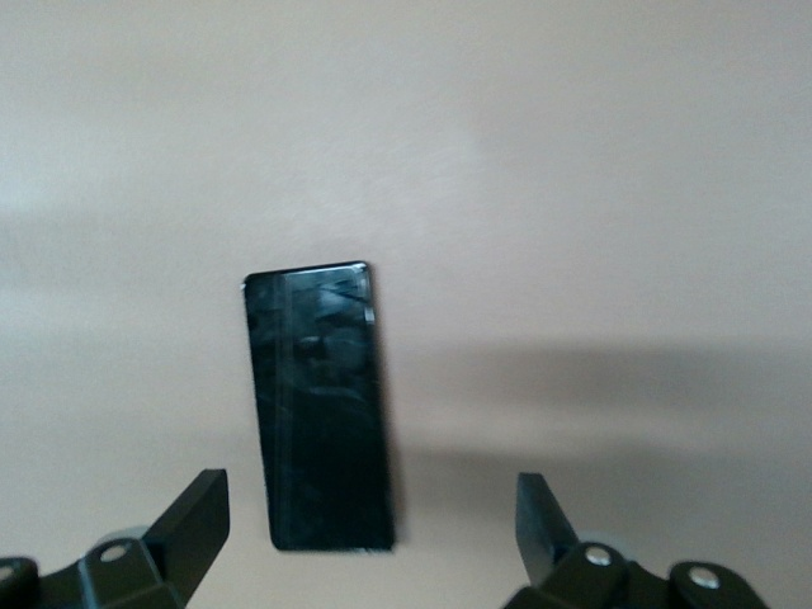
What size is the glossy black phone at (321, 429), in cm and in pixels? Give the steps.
Real span ≈ 16.1 cm
Endpoints: (305, 268), (333, 549)
Apparent span = √((333 − 305)² + (549 − 268)²) = 282 px
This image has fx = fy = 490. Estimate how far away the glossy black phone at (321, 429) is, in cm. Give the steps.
Distance from the camera = focal length × real span ÷ apparent span = 490 × 16.1 ÷ 282 = 28.0 cm
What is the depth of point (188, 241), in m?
0.288
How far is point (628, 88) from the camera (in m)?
0.242
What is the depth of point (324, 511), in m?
0.279
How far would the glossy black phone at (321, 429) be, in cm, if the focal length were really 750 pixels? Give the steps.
Distance from the camera = focal length × real span ÷ apparent span = 750 × 16.1 ÷ 282 = 42.8 cm
